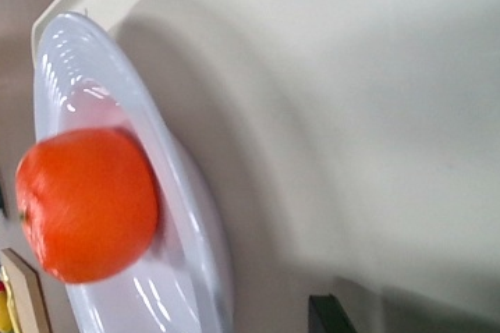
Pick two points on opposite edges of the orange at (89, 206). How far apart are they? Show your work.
True size ≈ 7.1 cm
Edge pixels: (69, 131), (108, 276)
Apparent size = √((108 - 69)² + (276 - 131)²) = 150 px
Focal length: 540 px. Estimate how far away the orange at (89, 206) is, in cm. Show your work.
Distance from the camera = focal length × true size / apparent size = 540 × 7.1 / 150 = 25.6 cm
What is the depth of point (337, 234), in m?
0.152
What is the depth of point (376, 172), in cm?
13.4
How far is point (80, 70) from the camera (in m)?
0.260
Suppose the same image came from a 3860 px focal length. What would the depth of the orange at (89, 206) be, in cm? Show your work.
Distance from the camera = focal length × true size / apparent size = 3860 × 7.1 / 150 = 182.7 cm
